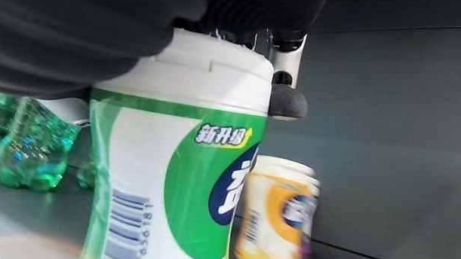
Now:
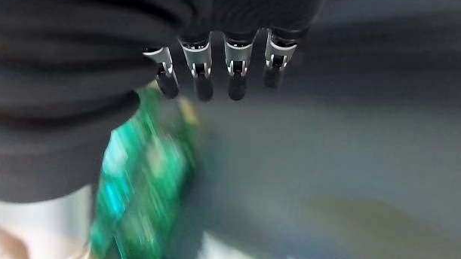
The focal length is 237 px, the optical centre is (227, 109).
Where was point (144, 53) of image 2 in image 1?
on the gripper
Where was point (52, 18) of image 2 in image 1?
on the gripper
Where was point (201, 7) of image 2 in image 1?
on the gripper
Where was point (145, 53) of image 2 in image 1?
on the gripper
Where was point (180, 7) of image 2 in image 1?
on the gripper
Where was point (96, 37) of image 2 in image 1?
on the gripper
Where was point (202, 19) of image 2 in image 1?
on the gripper
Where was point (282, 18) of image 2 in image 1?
on the gripper
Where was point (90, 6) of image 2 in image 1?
on the gripper
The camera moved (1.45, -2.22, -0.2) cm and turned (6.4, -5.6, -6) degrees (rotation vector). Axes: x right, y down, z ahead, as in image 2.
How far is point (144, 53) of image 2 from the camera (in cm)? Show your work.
In image 1: it moves with the camera, so can't triangulate
Estimated depth ≈ 6.6 cm
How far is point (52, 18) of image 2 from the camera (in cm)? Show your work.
In image 1: it moves with the camera, so can't triangulate
Estimated depth ≈ 4.3 cm
